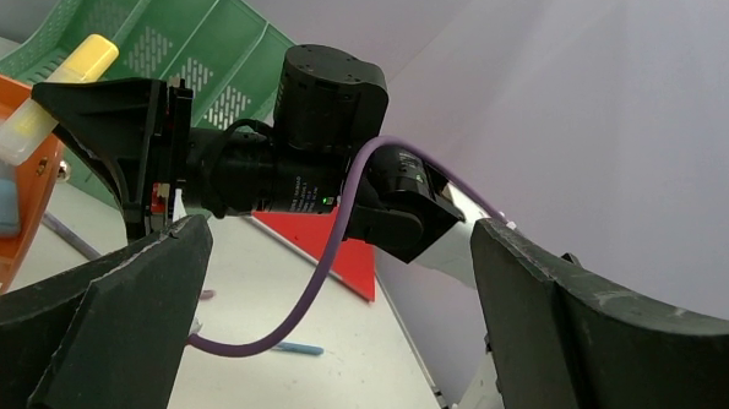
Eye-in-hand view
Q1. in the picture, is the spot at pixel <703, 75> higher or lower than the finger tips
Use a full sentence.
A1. In the picture, the spot at pixel <703, 75> appears higher than the finger tips.

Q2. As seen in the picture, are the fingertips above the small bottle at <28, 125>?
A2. No.

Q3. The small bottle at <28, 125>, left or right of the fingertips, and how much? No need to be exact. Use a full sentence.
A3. Compared with the fingertips, the small bottle at <28, 125> sits off to the side by 21 cm left.

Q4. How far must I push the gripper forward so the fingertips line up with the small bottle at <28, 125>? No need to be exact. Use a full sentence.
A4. Measured along the approach axis, the fingertips are short of the small bottle at <28, 125> by 13 cm.

